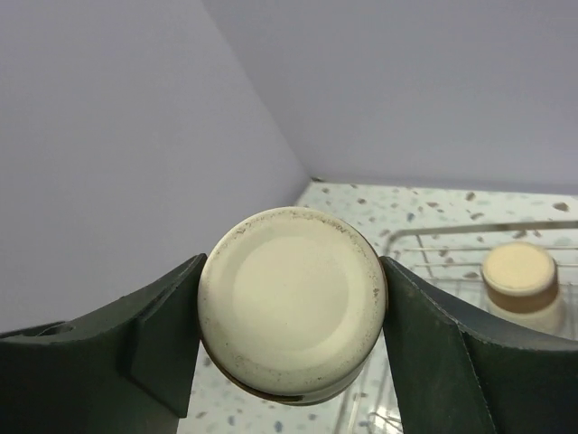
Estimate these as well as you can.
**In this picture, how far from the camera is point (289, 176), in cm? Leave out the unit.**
86

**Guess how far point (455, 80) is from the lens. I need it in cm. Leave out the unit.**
49

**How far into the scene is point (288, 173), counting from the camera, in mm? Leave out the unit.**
857

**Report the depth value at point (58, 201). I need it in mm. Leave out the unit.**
546

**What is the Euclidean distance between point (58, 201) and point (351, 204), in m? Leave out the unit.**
0.52

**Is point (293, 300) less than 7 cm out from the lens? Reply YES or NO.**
NO

